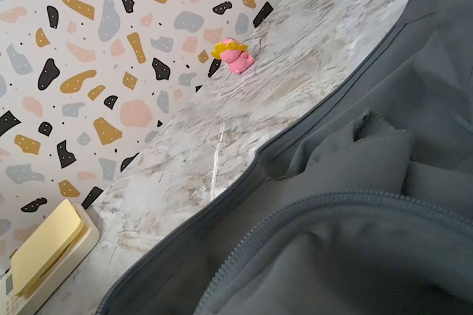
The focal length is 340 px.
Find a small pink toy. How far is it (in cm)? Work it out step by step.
Position in the image: (231, 51)
Endpoints: (219, 42), (249, 66)
Span in the image = √((249 − 219)² + (66 − 42)²) = 38 px
Actual span ≈ 6.2 cm
Depth = focal length × actual span ÷ span in the image = 340 × 6.2 ÷ 38 = 55.5 cm
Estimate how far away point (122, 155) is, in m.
0.652
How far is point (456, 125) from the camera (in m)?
0.227
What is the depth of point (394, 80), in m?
0.273
